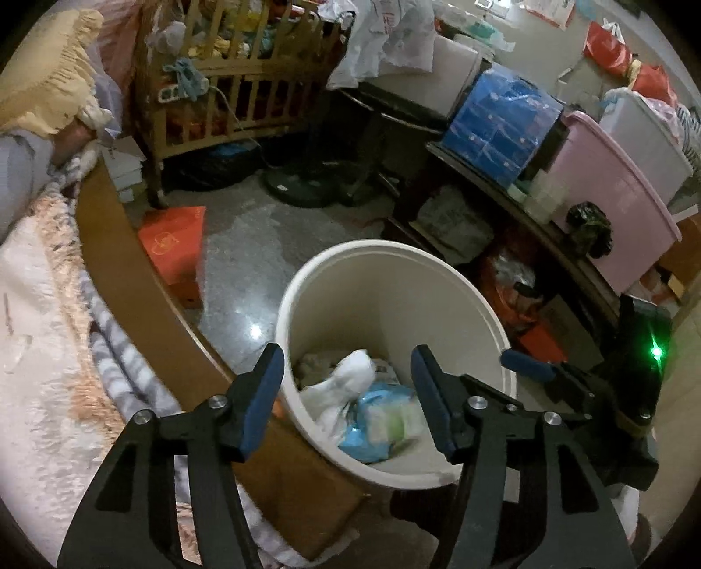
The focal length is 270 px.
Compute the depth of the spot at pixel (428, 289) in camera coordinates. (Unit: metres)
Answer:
0.349 metres
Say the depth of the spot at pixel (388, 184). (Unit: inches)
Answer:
47.7 inches
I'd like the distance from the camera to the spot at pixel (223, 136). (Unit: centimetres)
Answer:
83.7 centimetres
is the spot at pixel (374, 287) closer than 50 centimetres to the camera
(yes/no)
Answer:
Yes
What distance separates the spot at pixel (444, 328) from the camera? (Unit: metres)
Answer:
0.359 metres
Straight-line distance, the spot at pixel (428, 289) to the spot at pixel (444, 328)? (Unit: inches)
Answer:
2.4 inches
